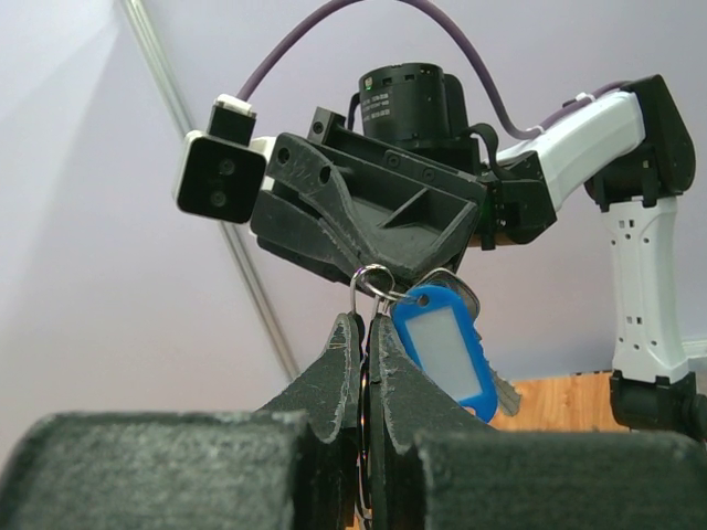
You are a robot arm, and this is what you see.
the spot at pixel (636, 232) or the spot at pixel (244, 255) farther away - The spot at pixel (244, 255)
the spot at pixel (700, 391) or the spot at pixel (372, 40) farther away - The spot at pixel (372, 40)
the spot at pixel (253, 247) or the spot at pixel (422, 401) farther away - The spot at pixel (253, 247)
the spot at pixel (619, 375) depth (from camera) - 52.2cm
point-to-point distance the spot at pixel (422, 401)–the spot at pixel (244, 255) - 105.3cm
